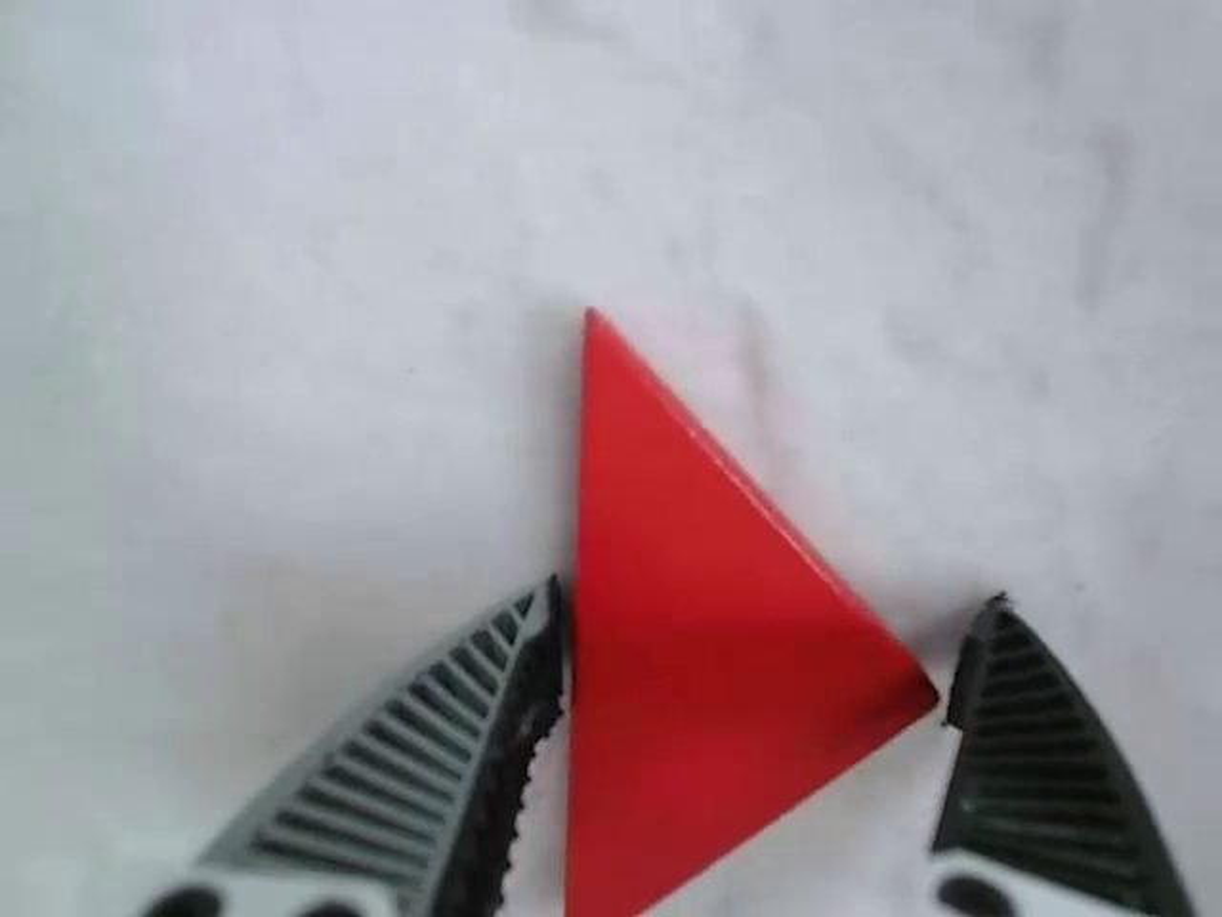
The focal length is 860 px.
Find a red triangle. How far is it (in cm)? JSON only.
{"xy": [739, 679], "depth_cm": 11.3}
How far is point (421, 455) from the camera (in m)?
0.110
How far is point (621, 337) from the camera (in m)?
0.101
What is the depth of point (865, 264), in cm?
9.9
